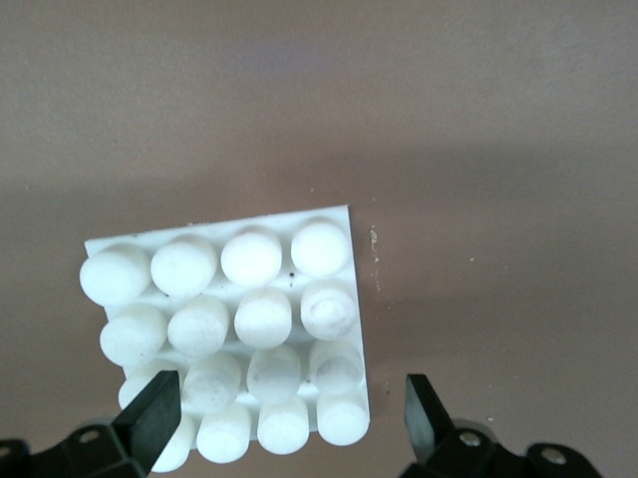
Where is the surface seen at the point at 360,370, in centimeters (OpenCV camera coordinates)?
(1.9, 6.5, 19.2)

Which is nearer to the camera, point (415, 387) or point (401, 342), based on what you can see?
point (415, 387)

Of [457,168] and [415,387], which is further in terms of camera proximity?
[457,168]

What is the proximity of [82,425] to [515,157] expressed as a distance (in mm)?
274

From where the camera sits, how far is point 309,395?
0.217m

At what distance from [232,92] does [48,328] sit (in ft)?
0.504

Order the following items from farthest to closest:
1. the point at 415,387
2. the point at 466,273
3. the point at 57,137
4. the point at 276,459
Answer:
the point at 276,459 → the point at 466,273 → the point at 57,137 → the point at 415,387

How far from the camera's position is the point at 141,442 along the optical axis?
4.63 inches

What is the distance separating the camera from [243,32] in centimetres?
16.8

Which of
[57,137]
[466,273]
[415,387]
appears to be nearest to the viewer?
[415,387]

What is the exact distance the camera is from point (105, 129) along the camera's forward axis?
174 millimetres

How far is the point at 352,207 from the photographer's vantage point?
0.631 feet

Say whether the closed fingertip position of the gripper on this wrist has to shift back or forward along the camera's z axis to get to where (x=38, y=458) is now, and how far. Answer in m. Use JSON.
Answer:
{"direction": "back", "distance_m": 0.061}

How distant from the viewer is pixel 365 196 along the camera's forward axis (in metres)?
0.191

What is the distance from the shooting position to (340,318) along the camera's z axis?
0.182 meters

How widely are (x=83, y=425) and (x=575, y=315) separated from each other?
0.284 meters

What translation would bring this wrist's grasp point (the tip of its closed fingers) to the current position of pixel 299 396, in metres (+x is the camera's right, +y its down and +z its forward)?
(-0.001, 0.028, 0.051)

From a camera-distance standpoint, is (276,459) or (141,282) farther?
(276,459)

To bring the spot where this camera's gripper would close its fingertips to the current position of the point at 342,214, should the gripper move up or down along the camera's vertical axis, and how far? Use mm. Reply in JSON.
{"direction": "up", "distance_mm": 72}

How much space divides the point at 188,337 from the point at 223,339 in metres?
0.016

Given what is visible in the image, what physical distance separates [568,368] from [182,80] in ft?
0.855

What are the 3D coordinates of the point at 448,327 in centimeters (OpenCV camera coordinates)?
(7.0, 4.8, 21.3)

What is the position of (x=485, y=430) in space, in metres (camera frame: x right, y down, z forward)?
(0.099, 0.115, 0.231)

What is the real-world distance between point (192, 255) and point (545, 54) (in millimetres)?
188

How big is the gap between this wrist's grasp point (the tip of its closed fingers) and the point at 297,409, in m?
0.052

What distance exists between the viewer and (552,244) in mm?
204

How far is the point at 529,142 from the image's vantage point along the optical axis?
189 mm
